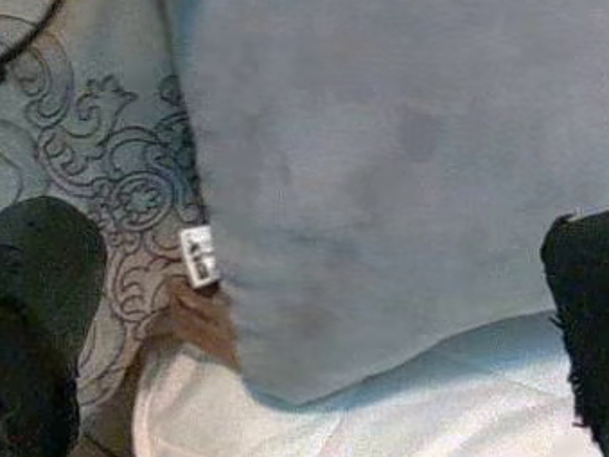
distance camera the surface at (460, 265)
[A] 30.6 cm [B] 14.4 cm
-> A
The surface at (117, 155) vs the surface at (27, 403): is the first one farther from the camera?
[A] No [B] Yes
-> B
Is the surface at (79, 308) located more distant from the camera compared to the surface at (248, 384)?
[A] Yes [B] No
-> B
Kindly provide the distance between the surface at (460, 265) and the surface at (424, 324).
[A] 1.0 cm [B] 2.2 cm [C] 3.2 cm [D] 1.5 cm
-> C
From this vantage point, how far off is the surface at (424, 324)?
[A] 32.0 cm [B] 47.6 cm
-> A
Calculate the distance from the surface at (27, 403) to the surface at (582, 62).
[A] 26.5 cm [B] 8.3 cm [C] 14.9 cm [D] 4.7 cm
-> A
What's the distance to the surface at (582, 62) from the camera position?
[A] 28.6 cm [B] 43.0 cm [C] 19.0 cm
-> A
